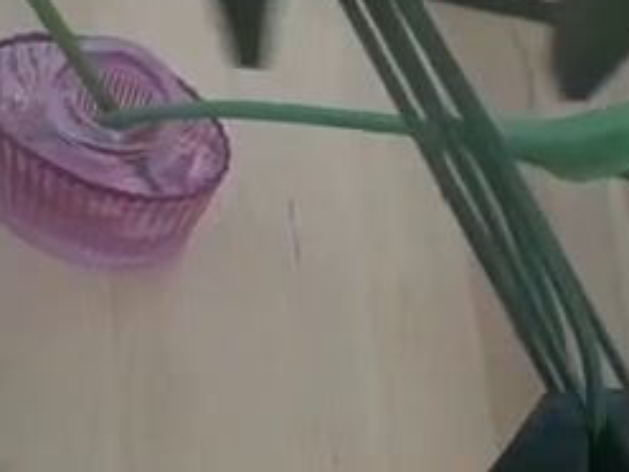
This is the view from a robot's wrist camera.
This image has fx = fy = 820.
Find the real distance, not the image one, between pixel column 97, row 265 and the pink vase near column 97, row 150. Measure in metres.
0.066 m
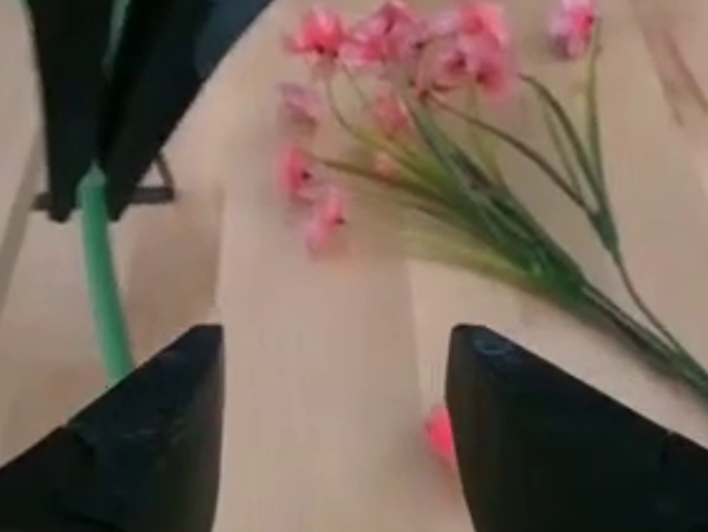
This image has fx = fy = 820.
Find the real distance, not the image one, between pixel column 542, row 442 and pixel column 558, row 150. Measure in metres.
0.371 m
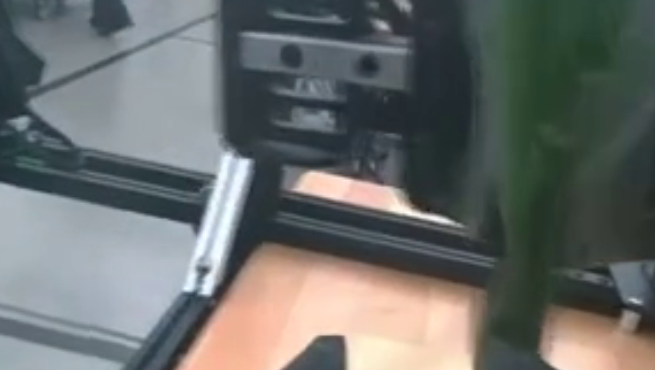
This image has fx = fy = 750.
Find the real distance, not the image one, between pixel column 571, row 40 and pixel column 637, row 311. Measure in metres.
0.508 m
